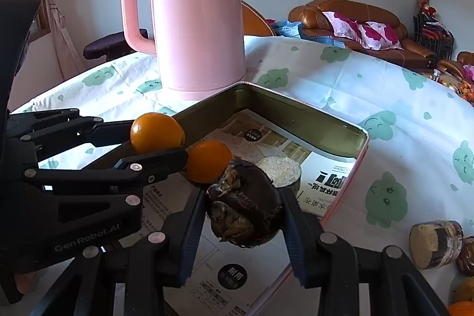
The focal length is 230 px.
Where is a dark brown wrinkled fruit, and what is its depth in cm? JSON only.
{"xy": [243, 210], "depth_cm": 9.8}
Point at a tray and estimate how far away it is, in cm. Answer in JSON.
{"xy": [311, 118], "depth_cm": 21.1}
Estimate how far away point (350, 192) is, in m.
0.182
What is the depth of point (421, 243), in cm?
10.8
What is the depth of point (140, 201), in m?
0.095
